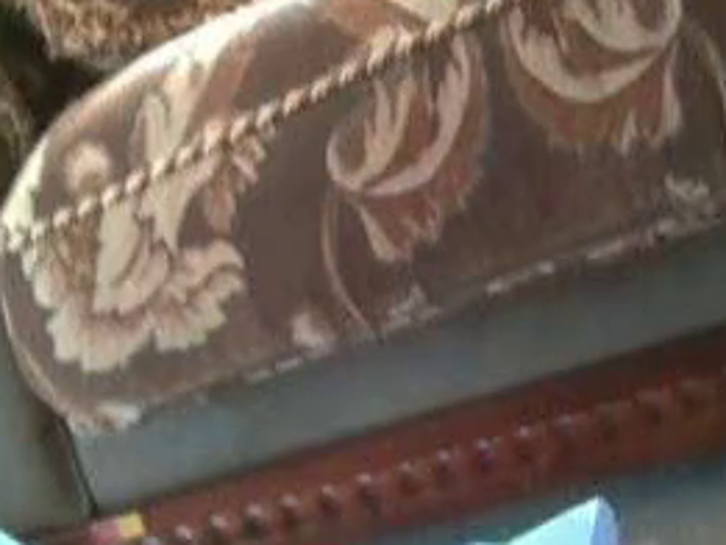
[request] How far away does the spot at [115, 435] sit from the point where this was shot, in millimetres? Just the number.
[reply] 925
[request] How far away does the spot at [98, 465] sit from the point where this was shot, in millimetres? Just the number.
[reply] 941
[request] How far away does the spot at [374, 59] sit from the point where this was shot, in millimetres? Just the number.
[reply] 723
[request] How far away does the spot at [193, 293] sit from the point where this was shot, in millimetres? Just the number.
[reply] 775
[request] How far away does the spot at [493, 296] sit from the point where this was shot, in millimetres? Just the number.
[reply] 741
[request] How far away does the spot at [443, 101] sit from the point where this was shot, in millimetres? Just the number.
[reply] 708
